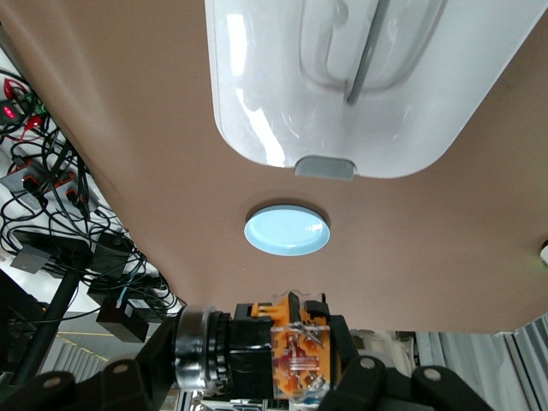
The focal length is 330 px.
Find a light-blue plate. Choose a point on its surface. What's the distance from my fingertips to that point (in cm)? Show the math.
Where the fingertips would meet: pixel (254, 327), depth ≈ 16.4 cm
Light-blue plate: pixel (280, 230), depth ≈ 74.8 cm
Ahead = object depth - fingertip depth = 74.8 - 16.4 = 58.4 cm
Right of the fingertips ≈ 2.1 cm
Down from the fingertips ≈ -0.6 cm
Straight-line distance = √(ahead² + right² + down²) = √(58.4² + 2.1² + (-0.6)²) = 58.4 cm
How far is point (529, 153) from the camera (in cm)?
52.9
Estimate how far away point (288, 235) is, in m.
0.762
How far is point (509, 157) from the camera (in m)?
0.537
